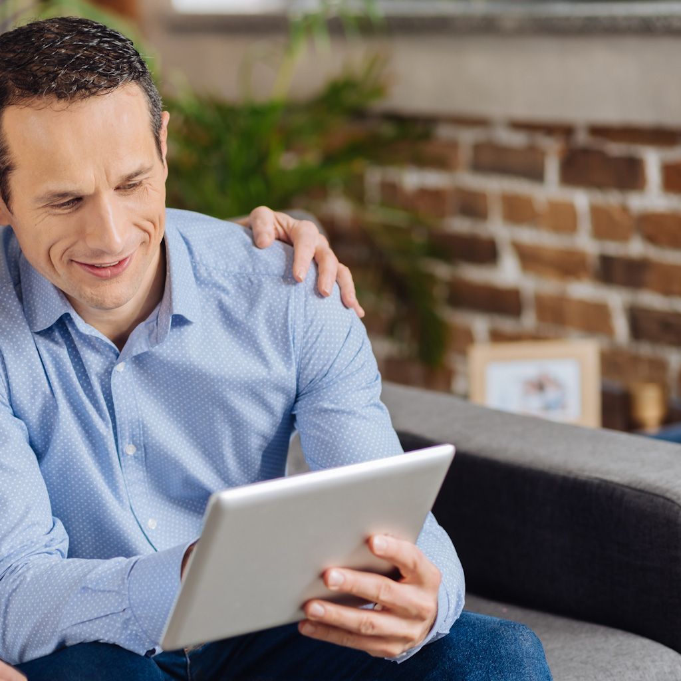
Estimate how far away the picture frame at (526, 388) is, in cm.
356.4
